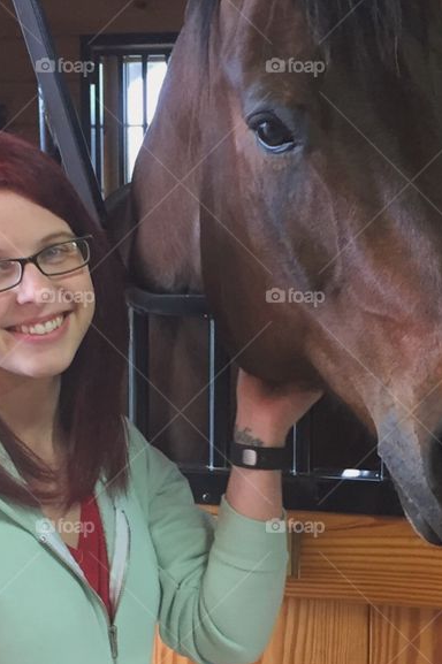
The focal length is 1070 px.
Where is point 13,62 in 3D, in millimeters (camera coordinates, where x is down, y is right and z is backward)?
(-724, -565, -3007)

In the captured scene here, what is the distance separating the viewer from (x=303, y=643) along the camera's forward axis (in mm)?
1161

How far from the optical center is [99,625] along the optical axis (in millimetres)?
862

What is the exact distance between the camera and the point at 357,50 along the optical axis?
33.4 inches

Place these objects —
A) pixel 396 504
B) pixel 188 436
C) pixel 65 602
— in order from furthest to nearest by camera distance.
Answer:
pixel 188 436, pixel 396 504, pixel 65 602

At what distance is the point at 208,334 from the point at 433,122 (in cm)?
51

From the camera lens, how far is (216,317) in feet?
3.31

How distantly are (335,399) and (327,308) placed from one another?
0.11m

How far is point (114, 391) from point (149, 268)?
0.25 m

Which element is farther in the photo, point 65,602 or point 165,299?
point 165,299

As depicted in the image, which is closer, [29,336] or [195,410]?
[29,336]

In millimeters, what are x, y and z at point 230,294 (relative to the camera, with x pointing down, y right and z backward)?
(-33, 9, -971)

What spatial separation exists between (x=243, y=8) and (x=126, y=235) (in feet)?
1.06

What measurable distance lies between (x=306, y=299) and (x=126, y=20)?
225 centimetres

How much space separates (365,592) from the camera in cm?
112

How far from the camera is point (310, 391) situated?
95cm

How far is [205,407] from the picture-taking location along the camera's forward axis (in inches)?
51.7

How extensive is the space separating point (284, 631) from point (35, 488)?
430 millimetres

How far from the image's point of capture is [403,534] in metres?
1.11

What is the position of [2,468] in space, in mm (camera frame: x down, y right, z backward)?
(108, -173, -839)

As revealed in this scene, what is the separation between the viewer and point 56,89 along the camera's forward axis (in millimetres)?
1086

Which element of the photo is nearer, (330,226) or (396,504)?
(330,226)

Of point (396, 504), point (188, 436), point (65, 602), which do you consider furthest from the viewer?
point (188, 436)
